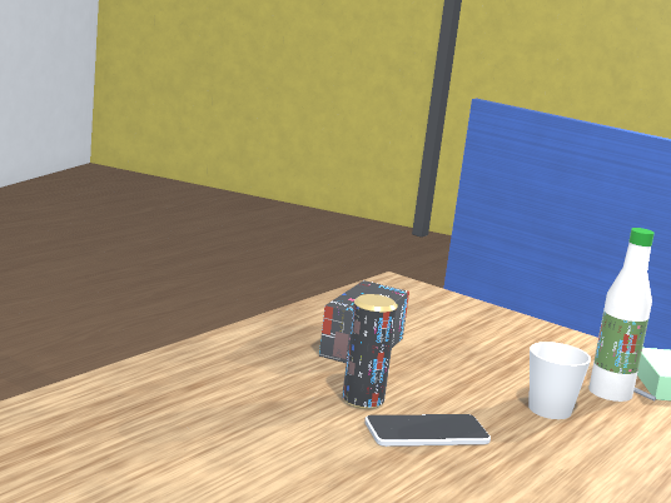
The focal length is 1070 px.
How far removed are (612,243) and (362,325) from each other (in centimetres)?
75.3

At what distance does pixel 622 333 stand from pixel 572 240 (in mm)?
536

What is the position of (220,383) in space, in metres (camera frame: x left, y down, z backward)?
(0.142, 0.164, -1.342)

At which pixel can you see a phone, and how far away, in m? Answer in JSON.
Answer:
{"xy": [426, 429], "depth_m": 1.258}

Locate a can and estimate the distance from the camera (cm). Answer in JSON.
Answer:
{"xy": [369, 350], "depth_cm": 128.8}

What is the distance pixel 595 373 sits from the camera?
1.44 m

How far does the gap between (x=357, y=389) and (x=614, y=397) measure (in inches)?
14.49

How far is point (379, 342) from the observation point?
128.6cm

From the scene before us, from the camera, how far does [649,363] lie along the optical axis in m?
1.48

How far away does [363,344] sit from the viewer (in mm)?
1288

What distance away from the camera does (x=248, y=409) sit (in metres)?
1.28

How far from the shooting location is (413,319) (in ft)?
5.41

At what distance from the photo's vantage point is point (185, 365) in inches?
54.44

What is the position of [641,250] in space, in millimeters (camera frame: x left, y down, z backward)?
(-400, -1, -1380)

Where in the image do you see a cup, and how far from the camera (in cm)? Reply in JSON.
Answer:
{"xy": [556, 378], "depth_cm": 132.2}

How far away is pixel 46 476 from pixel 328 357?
472 millimetres

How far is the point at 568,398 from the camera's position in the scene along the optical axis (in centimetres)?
133.6
